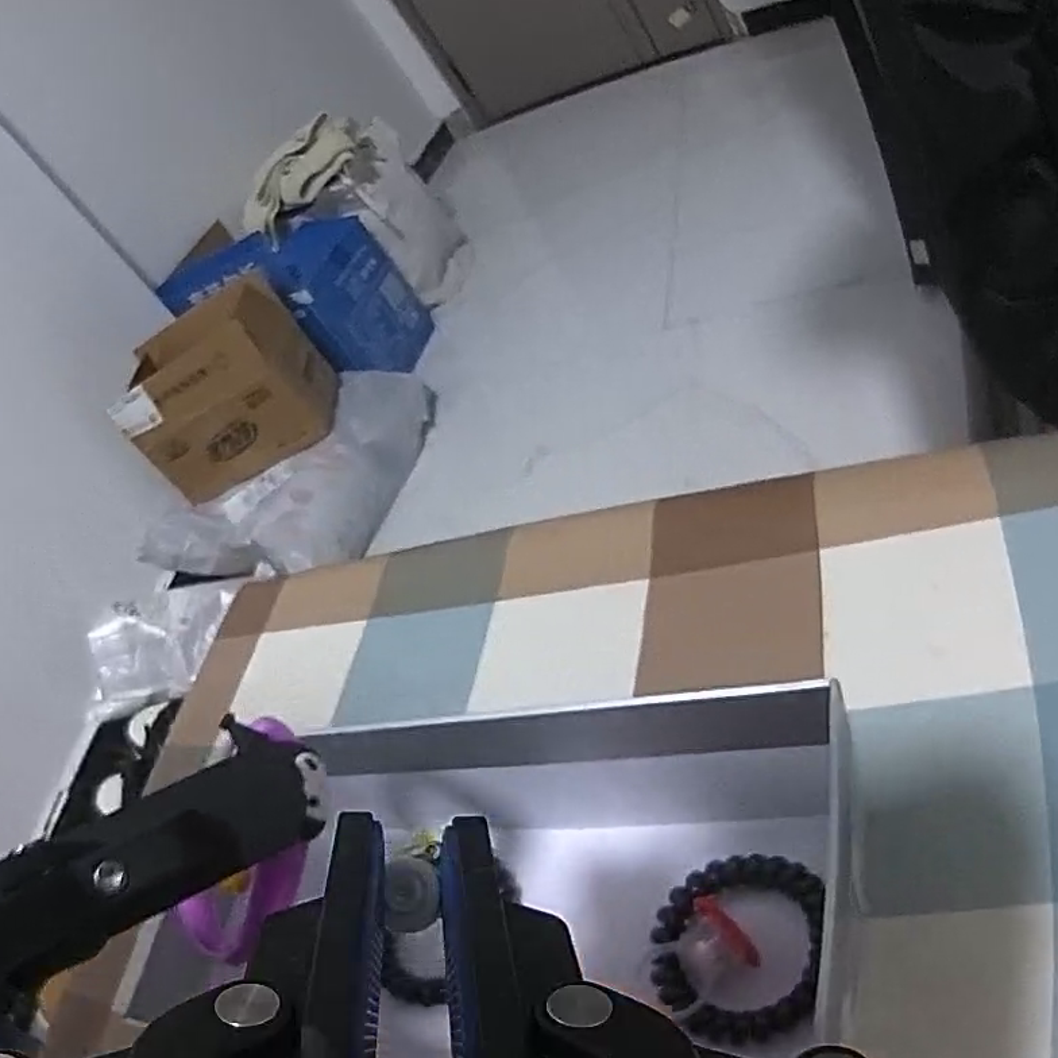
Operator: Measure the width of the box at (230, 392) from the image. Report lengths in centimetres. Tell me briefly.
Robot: The box at (230, 392) is roughly 29.5 centimetres across.
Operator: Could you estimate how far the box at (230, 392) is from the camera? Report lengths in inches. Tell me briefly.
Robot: The range from the camera to the box at (230, 392) is 43.9 inches.
